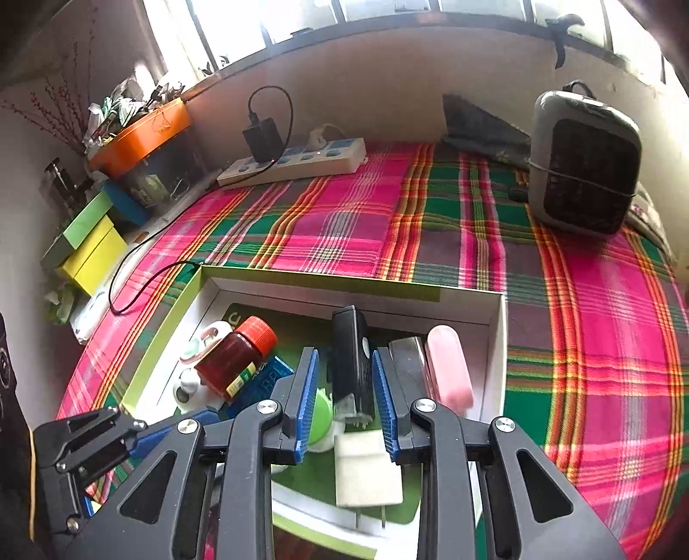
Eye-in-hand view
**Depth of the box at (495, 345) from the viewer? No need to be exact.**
The camera sees the box at (495, 345) at a depth of 13 centimetres.

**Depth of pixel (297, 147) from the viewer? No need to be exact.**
The camera sees pixel (297, 147) at a depth of 39 centimetres.

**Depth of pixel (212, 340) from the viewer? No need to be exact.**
The camera sees pixel (212, 340) at a depth of 18 centimetres.

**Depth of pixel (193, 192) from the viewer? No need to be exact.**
The camera sees pixel (193, 192) at a depth of 48 centimetres.

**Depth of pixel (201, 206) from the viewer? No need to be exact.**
The camera sees pixel (201, 206) at a depth of 41 centimetres.

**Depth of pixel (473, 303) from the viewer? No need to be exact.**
The camera sees pixel (473, 303) at a depth of 14 centimetres.

